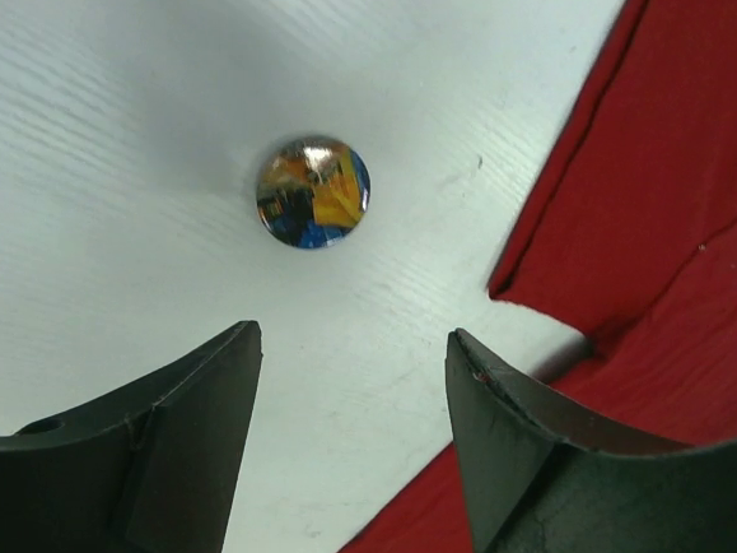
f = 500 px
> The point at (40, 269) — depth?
17.5 centimetres
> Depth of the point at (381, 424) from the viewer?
29.1 centimetres
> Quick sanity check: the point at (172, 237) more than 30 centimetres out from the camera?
no
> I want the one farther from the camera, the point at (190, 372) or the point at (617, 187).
the point at (617, 187)
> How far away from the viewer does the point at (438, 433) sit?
31.6 centimetres
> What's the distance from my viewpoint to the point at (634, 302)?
29.6 centimetres
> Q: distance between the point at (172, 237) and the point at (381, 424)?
16.7 centimetres
